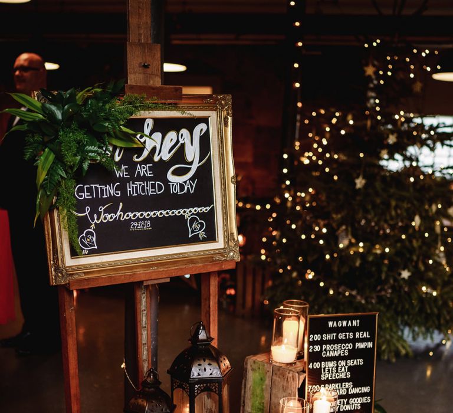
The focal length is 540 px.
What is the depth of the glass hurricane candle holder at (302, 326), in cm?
257.8
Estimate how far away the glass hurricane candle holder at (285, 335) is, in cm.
246.7
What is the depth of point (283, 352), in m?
2.441
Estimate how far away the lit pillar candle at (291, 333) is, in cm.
246.5
